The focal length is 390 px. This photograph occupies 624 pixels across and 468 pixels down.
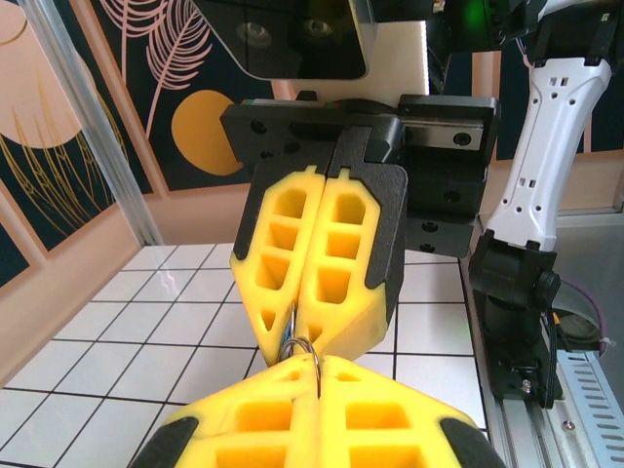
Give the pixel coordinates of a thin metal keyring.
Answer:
(309, 345)

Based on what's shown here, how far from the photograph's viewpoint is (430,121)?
5.42 inches

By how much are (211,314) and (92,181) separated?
0.44 m

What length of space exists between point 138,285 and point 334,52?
2.538 ft

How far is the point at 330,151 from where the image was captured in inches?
5.27

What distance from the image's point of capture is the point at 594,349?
0.46m

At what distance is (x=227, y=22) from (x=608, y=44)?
41.1 centimetres

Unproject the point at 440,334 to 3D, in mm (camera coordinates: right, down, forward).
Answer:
(178, 135, 527)

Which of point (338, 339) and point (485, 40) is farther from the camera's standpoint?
point (485, 40)

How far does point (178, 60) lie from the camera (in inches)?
28.85

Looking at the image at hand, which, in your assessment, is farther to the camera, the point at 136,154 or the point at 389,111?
the point at 136,154

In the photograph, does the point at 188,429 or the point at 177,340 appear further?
the point at 177,340

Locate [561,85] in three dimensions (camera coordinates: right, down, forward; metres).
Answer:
(0.252, -0.152, 0.384)

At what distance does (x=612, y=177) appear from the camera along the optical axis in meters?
0.67

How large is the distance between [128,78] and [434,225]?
805 mm

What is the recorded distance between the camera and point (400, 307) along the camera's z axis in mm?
585

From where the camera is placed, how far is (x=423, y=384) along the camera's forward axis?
46.7cm

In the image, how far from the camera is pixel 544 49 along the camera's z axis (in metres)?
0.39
